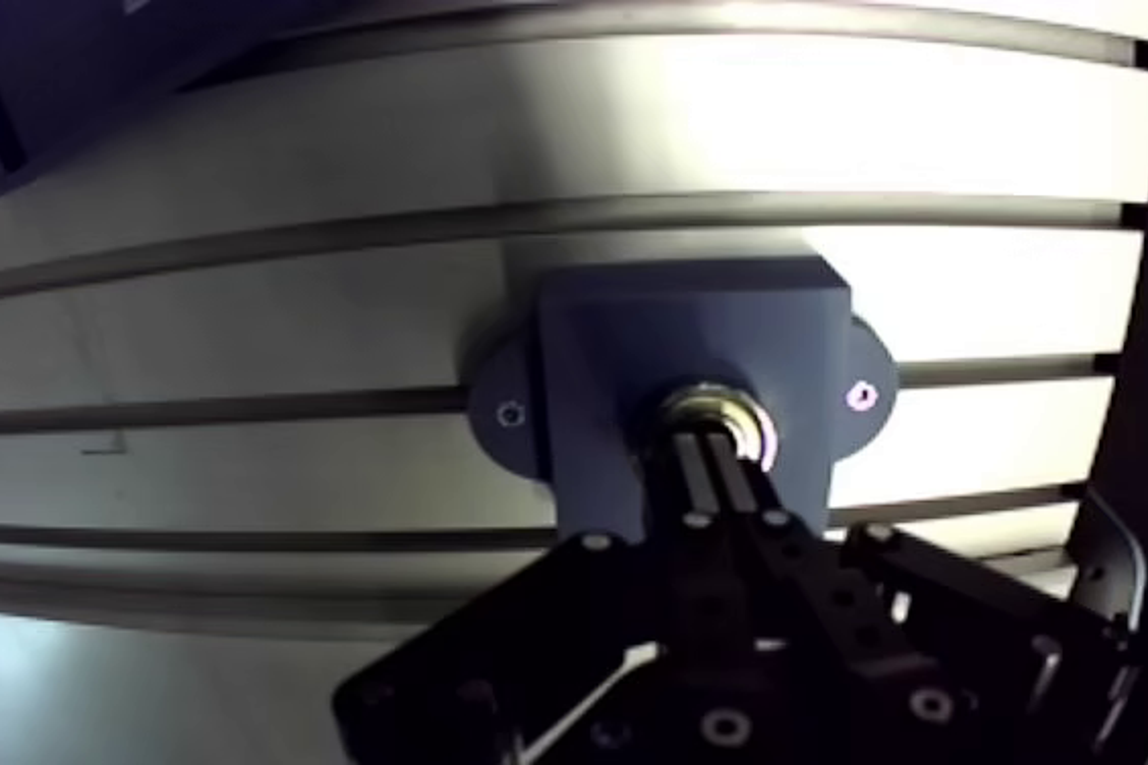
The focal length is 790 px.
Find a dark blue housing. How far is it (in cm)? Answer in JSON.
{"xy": [691, 336], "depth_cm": 18.1}
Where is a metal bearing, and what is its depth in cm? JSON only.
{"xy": [752, 424], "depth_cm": 18.2}
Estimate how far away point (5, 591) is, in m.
0.257
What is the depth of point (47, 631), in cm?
25.3
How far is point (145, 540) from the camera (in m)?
0.250
